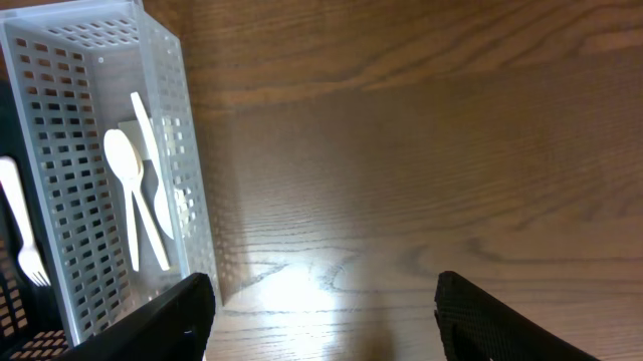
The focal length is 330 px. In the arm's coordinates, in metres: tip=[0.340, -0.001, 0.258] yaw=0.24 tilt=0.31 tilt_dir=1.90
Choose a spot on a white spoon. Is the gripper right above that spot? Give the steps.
White spoon: at (124, 158)
Going straight down, the gripper lands at: (327, 181)
Gap right in the image ≈ -0.218 m
Gap up in the image ≈ 0.026 m
Image right, in the arm's axes = (cos(yaw), sin(yaw)) = (cos(0.24), sin(0.24)) = (0.971, 0.238)
Image up, in the arm's axes = (-sin(yaw), cos(yaw)) = (-0.238, 0.971)
Move = gap right × image right + gap up × image up = -0.218 × (0.971, 0.238) + 0.026 × (-0.238, 0.971) = (-0.218, -0.027) m
Goal = tip + move = (0.340, -0.001) + (-0.218, -0.027) = (0.122, -0.028) m
Distance to move = √((-0.218)² + (-0.027)²) = 0.220 m
Lined up (within 0.02 m)? 0.220 ≥ 0.02, so no
